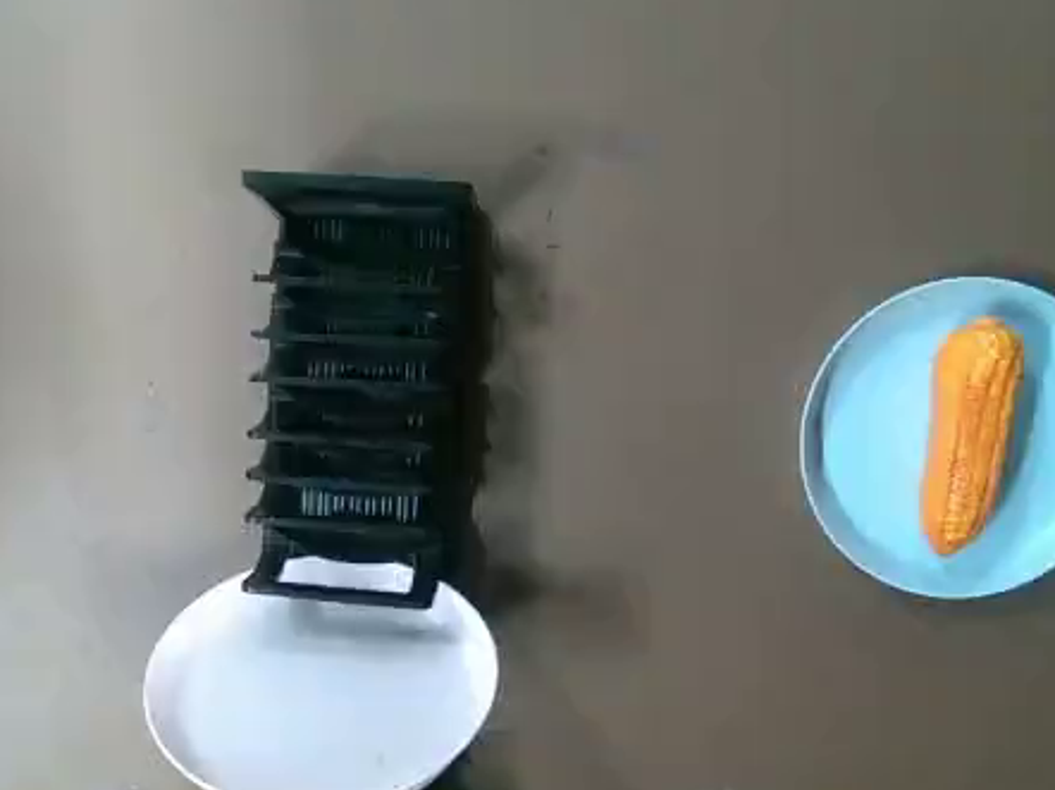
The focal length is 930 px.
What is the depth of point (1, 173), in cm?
56.3
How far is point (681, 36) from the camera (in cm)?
52.5
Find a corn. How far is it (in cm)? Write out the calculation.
Location: (977, 371)
Edge pixels: (961, 547), (983, 319)
Apparent size = sqrt((983 - 961)^2 + (547 - 319)^2) = 229 px
Physical size: about 12.7 cm
Depth = focal length * physical size / apparent size = 930 * 12.7 / 229 = 51.6 cm
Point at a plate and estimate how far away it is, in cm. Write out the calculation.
Location: (865, 418)
Edge pixels: (965, 278), (965, 597)
Apparent size = 597 - 278 = 319 px
Physical size: about 18.7 cm
Depth = focal length * physical size / apparent size = 930 * 18.7 / 319 = 54.5 cm
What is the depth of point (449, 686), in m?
0.505
